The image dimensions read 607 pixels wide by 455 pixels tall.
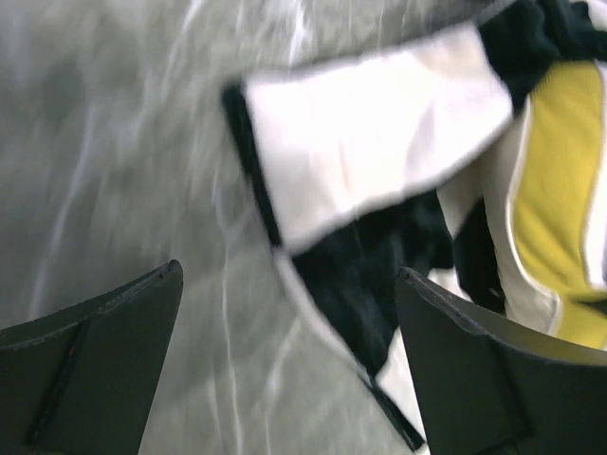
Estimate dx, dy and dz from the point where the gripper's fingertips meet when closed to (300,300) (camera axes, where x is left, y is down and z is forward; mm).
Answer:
(-5, 23, 69)

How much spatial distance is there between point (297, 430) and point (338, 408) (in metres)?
0.040

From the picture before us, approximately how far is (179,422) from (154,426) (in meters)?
0.013

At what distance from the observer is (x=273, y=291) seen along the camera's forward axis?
203 mm

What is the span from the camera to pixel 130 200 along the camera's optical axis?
14.2 centimetres

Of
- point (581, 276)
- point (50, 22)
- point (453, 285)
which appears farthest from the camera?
point (453, 285)

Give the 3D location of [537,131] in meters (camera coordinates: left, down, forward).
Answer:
(-0.135, -0.057, 0.212)

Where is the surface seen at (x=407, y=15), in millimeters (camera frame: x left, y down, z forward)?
(-69, -140, 239)

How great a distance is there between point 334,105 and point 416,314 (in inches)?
4.61

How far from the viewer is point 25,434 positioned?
70 mm

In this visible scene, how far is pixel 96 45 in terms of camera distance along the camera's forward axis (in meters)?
0.126

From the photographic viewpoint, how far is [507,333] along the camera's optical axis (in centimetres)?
8.2

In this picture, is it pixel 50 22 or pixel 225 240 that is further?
pixel 225 240

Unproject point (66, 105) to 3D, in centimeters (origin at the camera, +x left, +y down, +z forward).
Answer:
(7.9, -4.2, 12.3)

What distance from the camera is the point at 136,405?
11.1cm

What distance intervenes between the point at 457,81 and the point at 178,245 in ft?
0.580

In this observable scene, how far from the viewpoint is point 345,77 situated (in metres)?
0.195

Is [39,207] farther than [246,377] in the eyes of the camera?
No

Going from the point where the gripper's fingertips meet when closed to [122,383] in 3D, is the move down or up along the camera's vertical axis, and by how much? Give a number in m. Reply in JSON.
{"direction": "down", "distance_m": 0.025}

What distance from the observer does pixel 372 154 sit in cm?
20.0

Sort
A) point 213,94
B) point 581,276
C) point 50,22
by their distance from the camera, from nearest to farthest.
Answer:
point 50,22 < point 213,94 < point 581,276

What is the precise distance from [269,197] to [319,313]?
0.085m

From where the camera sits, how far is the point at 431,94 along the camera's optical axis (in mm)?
208

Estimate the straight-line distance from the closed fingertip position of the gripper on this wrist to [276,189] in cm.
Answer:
5.3

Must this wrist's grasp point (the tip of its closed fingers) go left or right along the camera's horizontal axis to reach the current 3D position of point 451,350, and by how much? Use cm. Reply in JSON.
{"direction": "right", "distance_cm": 4.3}

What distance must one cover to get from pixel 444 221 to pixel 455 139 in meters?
0.088
